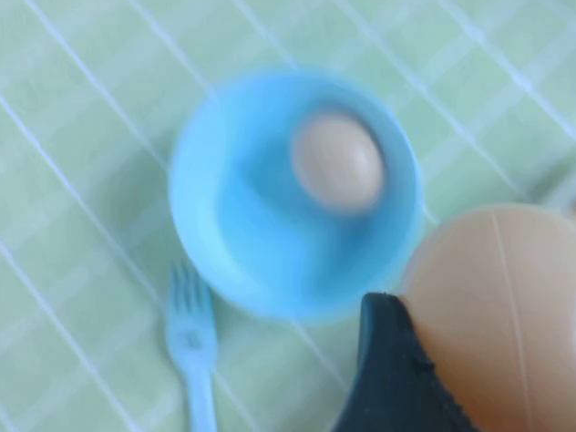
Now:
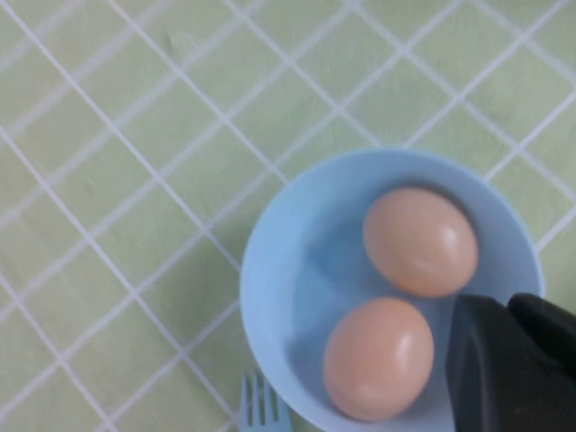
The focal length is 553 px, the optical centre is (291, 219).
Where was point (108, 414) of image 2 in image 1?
[50, 301]
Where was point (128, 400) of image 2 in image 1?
[69, 290]
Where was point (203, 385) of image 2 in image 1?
[139, 279]
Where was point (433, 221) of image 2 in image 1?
[347, 143]
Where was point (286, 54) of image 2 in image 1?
out of view
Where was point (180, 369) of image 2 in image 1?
[119, 265]
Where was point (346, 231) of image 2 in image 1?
[275, 152]
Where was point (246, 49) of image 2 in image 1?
out of view
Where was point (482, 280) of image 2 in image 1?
[385, 197]
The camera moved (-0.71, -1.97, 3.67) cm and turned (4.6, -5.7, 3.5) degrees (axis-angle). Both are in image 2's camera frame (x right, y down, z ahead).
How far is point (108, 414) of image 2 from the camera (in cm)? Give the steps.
Same point in image 1: (50, 301)
Lens distortion: small
Corrected for the turn = (50, 301) rotated by (-4.6, 5.7, -3.5) degrees = (116, 356)
Shift in y = 356 − 414 = -58 px
Pixels from centre = 356 − 219 = 137 px
Depth = (focal length × move down − pixels from centre × move ahead) ÷ shift = (553 × (-1.97) − 137 × 3.67) ÷ (-58) = (-1089.41 − 502.79) ÷ (-58) = -1592.2 ÷ (-58) = 27.5 cm
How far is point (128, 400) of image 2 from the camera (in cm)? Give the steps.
Same point in image 1: (69, 290)
Lens distortion: small
Corrected for the turn = (69, 290) rotated by (-4.6, 5.7, -3.5) degrees = (134, 344)
Shift in y = 344 − 400 = -56 px
Pixels from centre = 344 − 219 = 125 px
Depth = (focal length × move down − pixels from centre × move ahead) ÷ shift = (553 × (-1.97) − 125 × 3.67) ÷ (-56) = (-1089.41 − 458.75) ÷ (-56) = -1548.16 ÷ (-56) = 27.6 cm
